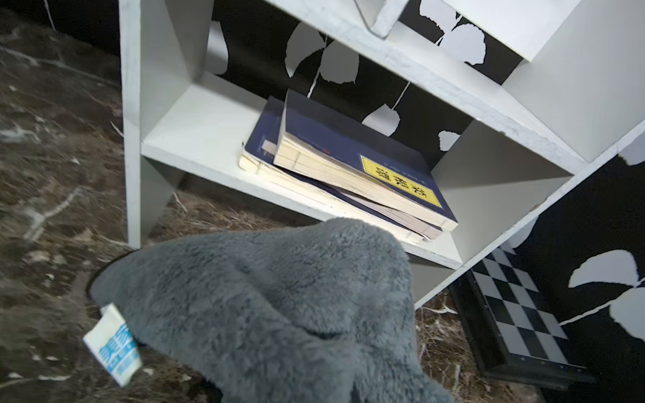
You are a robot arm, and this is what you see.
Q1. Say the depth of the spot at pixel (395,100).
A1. Roughly 0.583 m

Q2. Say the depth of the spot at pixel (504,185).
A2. Roughly 0.283 m

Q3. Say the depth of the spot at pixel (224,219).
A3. Roughly 0.350 m

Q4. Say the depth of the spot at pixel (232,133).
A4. Roughly 0.266 m

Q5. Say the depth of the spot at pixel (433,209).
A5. Roughly 0.269 m

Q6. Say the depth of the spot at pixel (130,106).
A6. Roughly 0.193 m

